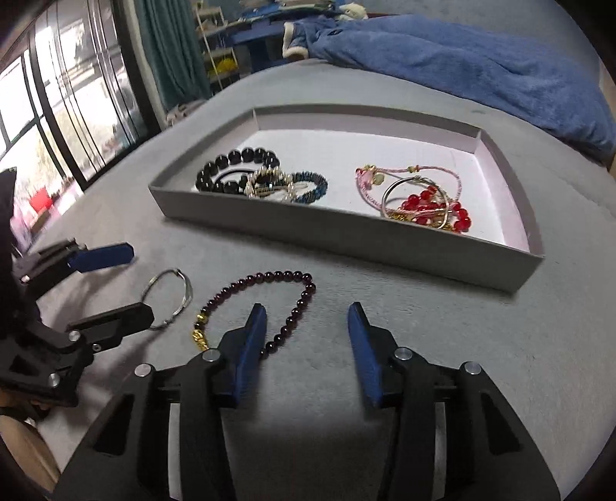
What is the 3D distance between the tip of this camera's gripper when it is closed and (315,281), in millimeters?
21

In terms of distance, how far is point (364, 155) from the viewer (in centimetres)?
21.6

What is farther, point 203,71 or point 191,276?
point 203,71

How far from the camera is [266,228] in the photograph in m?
0.146

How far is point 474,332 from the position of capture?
0.099 metres

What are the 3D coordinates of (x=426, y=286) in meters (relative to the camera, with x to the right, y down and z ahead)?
(0.069, 0.019, 0.122)

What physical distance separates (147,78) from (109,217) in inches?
75.77

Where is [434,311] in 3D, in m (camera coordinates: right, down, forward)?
(0.070, 0.032, 0.112)

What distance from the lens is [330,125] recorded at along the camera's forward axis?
0.845 feet

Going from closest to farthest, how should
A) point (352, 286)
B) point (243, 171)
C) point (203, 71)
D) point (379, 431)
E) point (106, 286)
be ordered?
point (379, 431) < point (352, 286) < point (106, 286) < point (243, 171) < point (203, 71)

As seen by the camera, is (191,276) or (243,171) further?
(243,171)

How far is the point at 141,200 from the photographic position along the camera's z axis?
0.741 feet

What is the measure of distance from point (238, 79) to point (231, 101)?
1.761 metres

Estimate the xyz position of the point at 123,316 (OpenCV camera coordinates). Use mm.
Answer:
(-95, 33, 94)

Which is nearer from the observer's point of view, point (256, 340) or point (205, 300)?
point (256, 340)

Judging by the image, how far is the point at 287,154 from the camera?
9.20 inches

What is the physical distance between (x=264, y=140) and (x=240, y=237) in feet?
0.541

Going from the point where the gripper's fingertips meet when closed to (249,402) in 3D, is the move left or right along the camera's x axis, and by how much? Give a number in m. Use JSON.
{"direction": "left", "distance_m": 0.027}

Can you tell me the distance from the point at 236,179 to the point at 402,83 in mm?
618

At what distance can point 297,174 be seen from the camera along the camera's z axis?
19.6 centimetres

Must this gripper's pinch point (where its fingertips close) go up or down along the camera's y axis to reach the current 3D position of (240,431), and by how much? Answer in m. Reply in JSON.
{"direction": "down", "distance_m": 0.046}

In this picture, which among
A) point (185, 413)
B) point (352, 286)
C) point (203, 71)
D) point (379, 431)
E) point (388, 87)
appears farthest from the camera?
point (203, 71)

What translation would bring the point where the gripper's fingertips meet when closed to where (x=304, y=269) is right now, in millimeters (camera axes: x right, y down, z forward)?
(-1, -27, 10)

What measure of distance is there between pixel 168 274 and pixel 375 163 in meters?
0.200

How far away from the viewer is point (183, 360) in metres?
0.108

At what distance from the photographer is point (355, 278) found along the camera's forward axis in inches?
5.17

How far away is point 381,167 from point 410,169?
0.088ft
